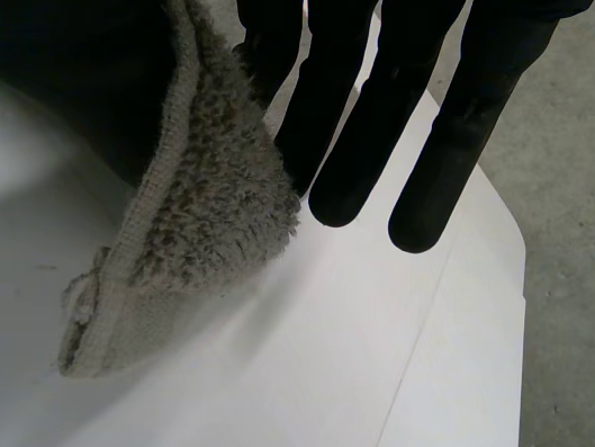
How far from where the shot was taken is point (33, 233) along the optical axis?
15.3 centimetres

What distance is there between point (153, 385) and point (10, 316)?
0.176 ft

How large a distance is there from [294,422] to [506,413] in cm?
22.8

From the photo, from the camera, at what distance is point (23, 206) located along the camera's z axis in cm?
15.5

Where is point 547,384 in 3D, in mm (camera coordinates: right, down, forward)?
(412, 266, 735)

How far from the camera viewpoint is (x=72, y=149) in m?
0.180

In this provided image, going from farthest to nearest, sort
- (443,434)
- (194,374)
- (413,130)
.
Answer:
(413,130) → (443,434) → (194,374)

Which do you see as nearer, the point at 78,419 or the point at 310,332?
the point at 78,419

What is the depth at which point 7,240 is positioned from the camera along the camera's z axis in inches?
5.73

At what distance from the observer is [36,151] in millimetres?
168

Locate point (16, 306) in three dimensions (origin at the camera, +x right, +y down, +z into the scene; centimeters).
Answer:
(-9.1, 2.7, 13.8)

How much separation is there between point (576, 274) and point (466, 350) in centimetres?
40.5

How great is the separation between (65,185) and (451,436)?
0.262 m

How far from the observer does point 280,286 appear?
0.754 ft

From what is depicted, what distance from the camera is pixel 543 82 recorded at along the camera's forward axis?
567mm

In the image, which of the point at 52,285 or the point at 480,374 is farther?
the point at 480,374

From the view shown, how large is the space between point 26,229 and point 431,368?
25.3 centimetres

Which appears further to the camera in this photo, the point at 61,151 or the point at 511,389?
the point at 511,389

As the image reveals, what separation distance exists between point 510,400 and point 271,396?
25.4cm

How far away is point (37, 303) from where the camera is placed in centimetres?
14.3

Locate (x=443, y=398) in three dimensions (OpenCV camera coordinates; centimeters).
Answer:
(9.6, 11.4, 28.9)

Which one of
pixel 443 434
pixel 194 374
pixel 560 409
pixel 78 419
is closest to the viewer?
pixel 78 419

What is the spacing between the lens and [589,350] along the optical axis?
2.233 ft
